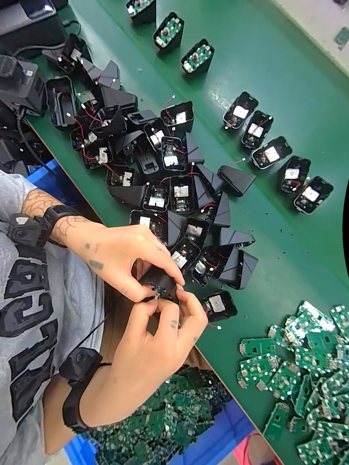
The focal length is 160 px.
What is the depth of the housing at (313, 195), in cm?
32.9
